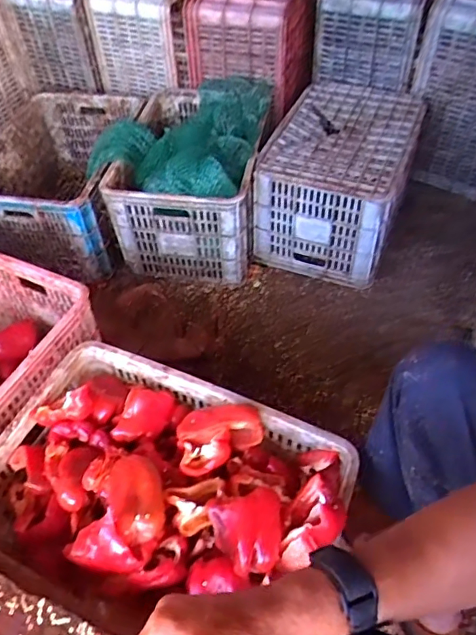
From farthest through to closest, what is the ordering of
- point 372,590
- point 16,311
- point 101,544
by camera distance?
point 16,311 > point 101,544 > point 372,590

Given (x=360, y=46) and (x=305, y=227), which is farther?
(x=360, y=46)

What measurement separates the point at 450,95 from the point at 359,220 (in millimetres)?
543

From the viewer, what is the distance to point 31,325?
111.7 cm

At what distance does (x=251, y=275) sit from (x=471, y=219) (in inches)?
28.23

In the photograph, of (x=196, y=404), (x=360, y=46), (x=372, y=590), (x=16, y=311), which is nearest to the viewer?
(x=372, y=590)

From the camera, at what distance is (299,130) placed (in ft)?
4.355

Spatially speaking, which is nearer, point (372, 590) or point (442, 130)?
point (372, 590)

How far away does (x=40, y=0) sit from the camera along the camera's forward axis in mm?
1478

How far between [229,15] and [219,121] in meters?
0.301

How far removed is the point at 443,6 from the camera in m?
1.389

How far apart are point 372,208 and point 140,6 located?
89.1 cm

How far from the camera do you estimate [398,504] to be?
2.441ft

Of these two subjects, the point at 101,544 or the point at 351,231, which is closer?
the point at 101,544

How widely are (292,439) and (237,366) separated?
15.34 inches

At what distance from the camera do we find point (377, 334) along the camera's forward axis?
1.242 meters

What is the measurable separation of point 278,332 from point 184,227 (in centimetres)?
34.6

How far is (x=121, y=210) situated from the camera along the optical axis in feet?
3.924

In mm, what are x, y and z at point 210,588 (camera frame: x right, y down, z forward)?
(-34, 332, 608)

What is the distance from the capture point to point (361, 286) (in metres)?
1.316

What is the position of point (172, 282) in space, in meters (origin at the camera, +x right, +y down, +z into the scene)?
(-0.179, -0.095, 1.343)

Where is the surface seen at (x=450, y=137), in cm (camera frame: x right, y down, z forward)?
(62.8, -53.1, 146.1)

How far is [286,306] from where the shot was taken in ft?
4.258
